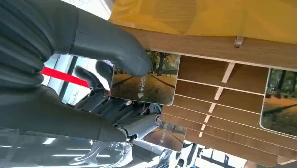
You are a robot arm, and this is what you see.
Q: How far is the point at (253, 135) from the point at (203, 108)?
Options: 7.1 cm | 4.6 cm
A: 7.1 cm
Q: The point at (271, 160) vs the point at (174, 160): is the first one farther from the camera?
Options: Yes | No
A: No
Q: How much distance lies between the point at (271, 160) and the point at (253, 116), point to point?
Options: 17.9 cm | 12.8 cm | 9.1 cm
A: 9.1 cm
